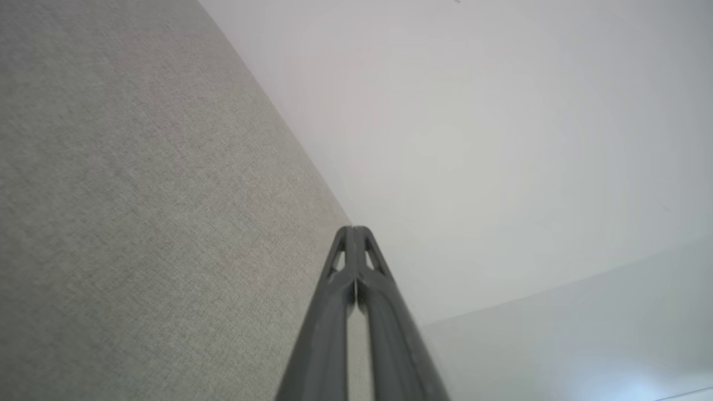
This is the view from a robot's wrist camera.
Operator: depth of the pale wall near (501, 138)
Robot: Approx. 22.7 inches.
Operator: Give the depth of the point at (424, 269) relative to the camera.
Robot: Approx. 30.6 inches.
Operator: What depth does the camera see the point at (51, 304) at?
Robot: Approx. 4.7 inches.
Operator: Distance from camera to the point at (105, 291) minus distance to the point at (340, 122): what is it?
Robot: Approx. -18.4 inches.
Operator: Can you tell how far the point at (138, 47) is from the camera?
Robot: Approx. 8.9 inches.
